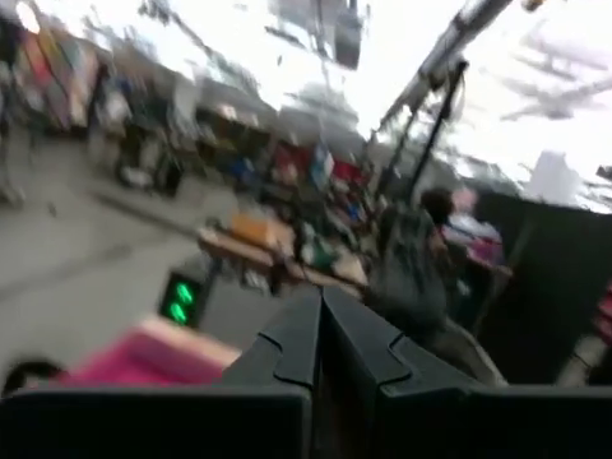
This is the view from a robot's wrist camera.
Depth estimate for point x=208, y=240, please. Measure in m. Format: JSON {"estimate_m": 1.72}
Depth estimate for point x=199, y=92, please. Measure in m. Format: JSON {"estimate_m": 5.29}
Depth estimate for point x=111, y=79, please. Measure in m. Format: JSON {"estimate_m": 5.21}
Depth estimate for point x=321, y=91, please. Measure in m. Format: JSON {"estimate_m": 5.12}
Depth estimate for point x=262, y=274, please. Measure in m. Format: JSON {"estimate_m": 1.75}
Depth estimate for point x=63, y=263, please. Measure in m. Format: JSON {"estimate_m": 2.89}
Can you tell how far point x=256, y=151 is from the camera, in m? Format: JSON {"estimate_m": 5.42}
Let me check the distance from point x=63, y=263 to point x=208, y=240. Measure in m. Format: JSON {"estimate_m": 1.80}
